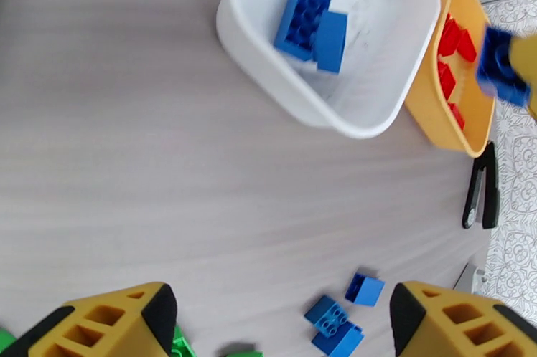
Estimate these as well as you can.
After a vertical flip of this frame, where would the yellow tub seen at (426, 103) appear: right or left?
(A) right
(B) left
(A)
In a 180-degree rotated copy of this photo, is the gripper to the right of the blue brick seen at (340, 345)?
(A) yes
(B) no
(A)
